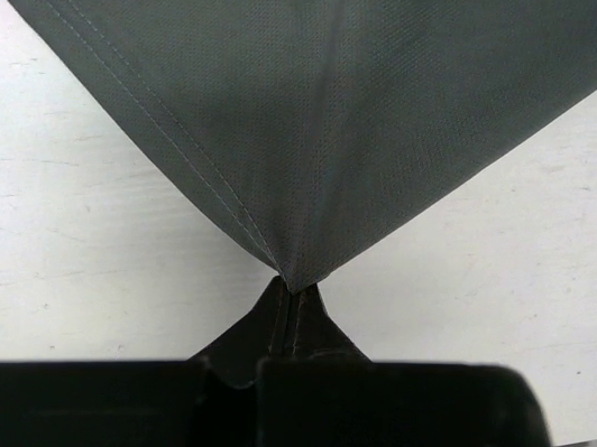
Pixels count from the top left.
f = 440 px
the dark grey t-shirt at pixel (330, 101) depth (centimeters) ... 17.9
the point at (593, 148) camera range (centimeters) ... 21.7
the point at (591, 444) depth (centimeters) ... 30.4
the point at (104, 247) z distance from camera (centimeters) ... 20.9
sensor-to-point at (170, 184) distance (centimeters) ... 20.1
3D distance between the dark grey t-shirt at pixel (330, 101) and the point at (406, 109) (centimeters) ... 3.2
